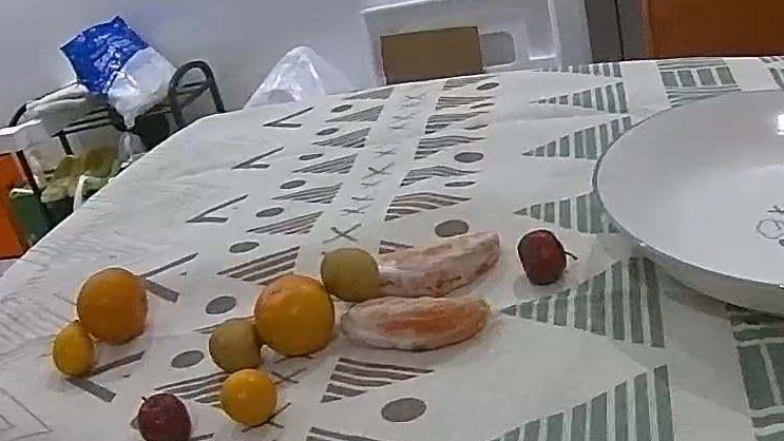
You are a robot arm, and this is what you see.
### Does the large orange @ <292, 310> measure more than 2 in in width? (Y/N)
N

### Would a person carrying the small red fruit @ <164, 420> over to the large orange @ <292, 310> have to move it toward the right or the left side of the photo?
right

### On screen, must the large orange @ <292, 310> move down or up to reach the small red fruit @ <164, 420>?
down

